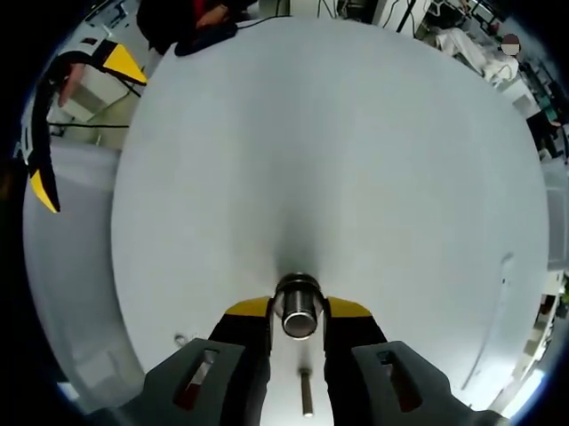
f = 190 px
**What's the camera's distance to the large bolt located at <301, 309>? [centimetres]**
9 cm

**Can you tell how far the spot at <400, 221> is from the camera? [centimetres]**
15 cm

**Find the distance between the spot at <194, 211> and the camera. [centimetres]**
16 cm

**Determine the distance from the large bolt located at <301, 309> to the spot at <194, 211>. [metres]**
0.13 m

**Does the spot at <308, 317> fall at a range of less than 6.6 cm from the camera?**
no

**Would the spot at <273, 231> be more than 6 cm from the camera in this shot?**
yes

